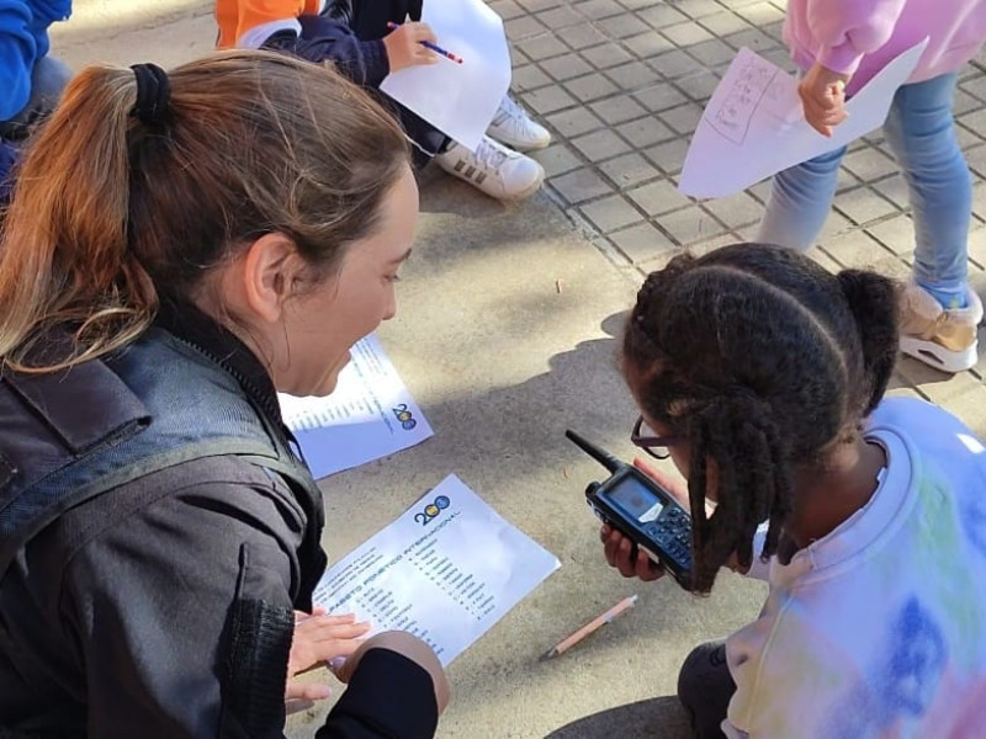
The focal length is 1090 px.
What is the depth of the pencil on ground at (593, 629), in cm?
182.1
